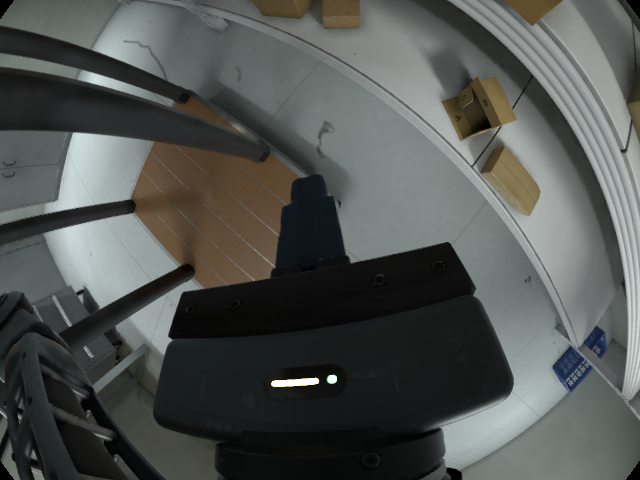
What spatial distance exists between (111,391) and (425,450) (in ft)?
7.655

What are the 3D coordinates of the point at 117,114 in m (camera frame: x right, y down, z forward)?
(-0.226, -0.140, 0.164)

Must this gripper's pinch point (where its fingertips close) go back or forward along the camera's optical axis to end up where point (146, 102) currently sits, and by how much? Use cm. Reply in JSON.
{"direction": "forward", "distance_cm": 5.2}

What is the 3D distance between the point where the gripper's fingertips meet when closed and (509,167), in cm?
56.9

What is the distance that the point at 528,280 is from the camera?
738 millimetres

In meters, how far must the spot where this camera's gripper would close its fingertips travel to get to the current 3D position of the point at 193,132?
0.293

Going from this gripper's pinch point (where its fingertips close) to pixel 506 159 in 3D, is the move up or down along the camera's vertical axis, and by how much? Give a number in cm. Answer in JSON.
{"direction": "up", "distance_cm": 16.9}

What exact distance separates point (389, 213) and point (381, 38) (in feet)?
1.848

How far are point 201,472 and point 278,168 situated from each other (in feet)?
7.447

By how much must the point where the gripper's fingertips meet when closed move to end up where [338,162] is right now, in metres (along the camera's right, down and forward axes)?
(0.068, -0.234, 0.616)

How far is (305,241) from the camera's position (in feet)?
0.316

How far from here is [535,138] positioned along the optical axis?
43.6 centimetres

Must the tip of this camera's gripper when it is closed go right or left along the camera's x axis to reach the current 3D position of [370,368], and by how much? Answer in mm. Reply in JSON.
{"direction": "right", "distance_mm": 16}

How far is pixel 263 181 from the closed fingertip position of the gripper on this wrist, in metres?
0.570

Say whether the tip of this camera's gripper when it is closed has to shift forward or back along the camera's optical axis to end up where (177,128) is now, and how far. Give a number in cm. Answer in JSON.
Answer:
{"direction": "forward", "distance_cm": 12.3}

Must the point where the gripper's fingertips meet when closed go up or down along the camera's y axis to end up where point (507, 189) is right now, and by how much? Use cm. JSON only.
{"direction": "up", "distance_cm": 9.5}

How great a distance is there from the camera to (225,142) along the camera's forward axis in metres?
0.415

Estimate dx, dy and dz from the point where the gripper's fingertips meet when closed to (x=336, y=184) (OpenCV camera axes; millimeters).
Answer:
(62, -160, 634)

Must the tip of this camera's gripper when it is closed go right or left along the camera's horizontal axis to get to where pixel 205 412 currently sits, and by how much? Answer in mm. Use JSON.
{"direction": "left", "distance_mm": 23}

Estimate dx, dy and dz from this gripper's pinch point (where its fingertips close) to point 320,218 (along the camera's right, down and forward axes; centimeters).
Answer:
(0.5, 2.0, -4.6)
